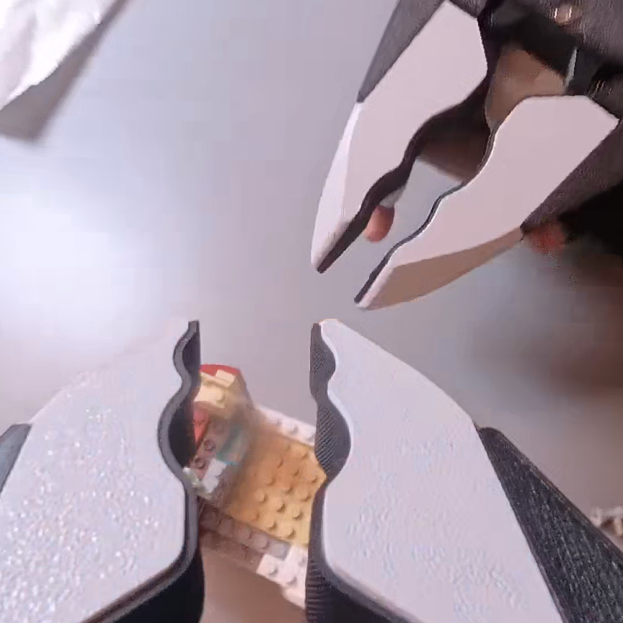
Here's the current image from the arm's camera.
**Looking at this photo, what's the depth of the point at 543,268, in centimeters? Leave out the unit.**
31

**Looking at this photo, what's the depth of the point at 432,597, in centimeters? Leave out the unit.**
7

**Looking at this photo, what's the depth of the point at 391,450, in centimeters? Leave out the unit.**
9

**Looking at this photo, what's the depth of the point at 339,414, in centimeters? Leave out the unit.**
10

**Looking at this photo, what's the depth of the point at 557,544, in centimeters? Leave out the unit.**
8

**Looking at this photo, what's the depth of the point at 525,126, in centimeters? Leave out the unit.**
19

